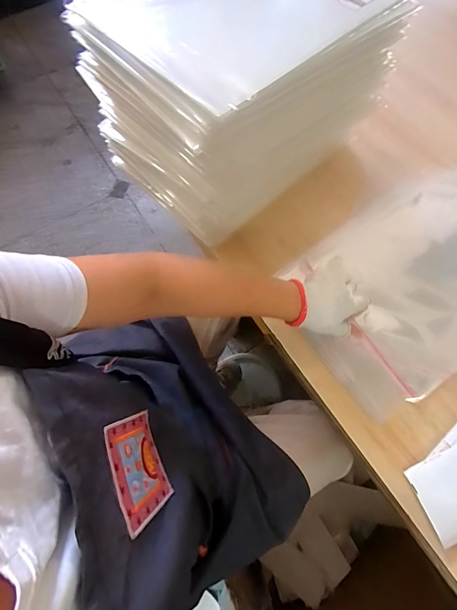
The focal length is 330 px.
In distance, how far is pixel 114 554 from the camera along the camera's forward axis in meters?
0.241

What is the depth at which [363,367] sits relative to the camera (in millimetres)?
509

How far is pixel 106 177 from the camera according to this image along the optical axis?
5.117 feet

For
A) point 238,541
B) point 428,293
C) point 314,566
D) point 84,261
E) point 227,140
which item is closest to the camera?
point 84,261

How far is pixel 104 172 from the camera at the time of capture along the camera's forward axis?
5.159ft

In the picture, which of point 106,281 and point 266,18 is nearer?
point 106,281

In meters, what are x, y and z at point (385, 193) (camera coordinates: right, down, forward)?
(0.304, -0.217, 0.618)

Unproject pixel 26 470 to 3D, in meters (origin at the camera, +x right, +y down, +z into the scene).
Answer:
(-0.118, 0.095, 0.210)

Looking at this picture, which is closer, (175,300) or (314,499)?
(175,300)

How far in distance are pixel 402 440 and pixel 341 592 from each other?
0.764 meters

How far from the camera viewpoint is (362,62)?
43.0cm

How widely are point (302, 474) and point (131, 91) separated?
597mm

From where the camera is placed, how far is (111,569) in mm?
234

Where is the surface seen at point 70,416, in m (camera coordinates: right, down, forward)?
(-0.110, 0.076, 0.246)

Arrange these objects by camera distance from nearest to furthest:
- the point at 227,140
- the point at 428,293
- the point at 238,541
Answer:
the point at 227,140, the point at 238,541, the point at 428,293

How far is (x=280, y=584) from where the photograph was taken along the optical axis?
3.395 feet

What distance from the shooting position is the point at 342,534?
105.8 centimetres

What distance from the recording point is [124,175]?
1.548 metres

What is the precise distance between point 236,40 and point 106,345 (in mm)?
589

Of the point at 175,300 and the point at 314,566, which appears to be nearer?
the point at 175,300

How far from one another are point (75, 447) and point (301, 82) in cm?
43.5

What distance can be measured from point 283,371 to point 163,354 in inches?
32.95

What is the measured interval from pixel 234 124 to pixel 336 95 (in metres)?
0.207
